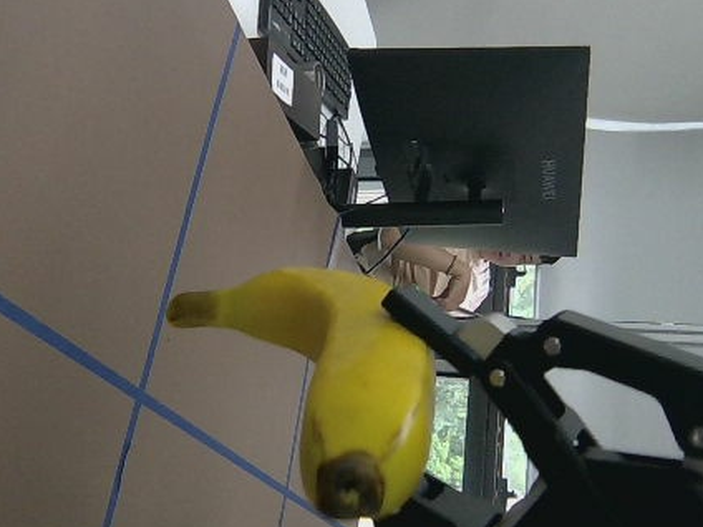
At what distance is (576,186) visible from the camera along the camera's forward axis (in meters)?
1.233

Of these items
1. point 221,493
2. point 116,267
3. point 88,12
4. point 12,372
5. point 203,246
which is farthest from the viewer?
point 221,493

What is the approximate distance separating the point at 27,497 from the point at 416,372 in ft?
1.100

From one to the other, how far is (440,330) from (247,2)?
34.58 inches

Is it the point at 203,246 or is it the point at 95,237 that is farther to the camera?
the point at 203,246

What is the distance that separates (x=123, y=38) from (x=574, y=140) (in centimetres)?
74.6

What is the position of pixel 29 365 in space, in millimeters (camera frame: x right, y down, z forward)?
(-207, 66, 481)

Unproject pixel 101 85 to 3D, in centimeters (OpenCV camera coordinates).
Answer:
(-18.3, -13.1, 55.0)

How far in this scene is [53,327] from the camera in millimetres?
504

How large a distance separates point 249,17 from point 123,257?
23.08 inches

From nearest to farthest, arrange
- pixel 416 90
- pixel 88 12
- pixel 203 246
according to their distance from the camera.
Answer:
pixel 88 12 < pixel 203 246 < pixel 416 90

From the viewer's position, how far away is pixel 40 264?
19.25 inches

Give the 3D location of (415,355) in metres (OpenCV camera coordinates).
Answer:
(0.023, 0.033, 0.278)

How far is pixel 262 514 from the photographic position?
0.887 m

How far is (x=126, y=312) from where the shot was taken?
0.592 meters

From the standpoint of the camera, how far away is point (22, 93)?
46.6 cm

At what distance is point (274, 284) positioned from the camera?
0.357 meters

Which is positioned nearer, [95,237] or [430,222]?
[95,237]

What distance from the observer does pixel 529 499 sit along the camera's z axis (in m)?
0.286

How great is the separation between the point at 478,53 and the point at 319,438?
2.845 feet

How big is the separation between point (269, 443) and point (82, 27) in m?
0.539

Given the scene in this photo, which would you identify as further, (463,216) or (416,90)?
(463,216)

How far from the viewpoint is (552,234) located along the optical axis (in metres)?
1.360
